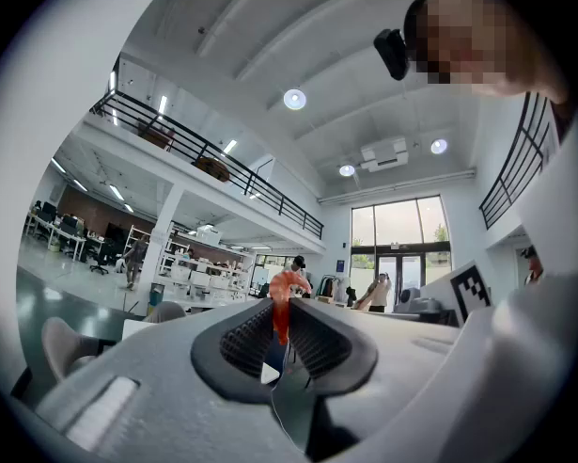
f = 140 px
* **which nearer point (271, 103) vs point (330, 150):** point (271, 103)
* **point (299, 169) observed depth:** 16.5 ft
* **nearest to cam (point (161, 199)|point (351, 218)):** point (161, 199)
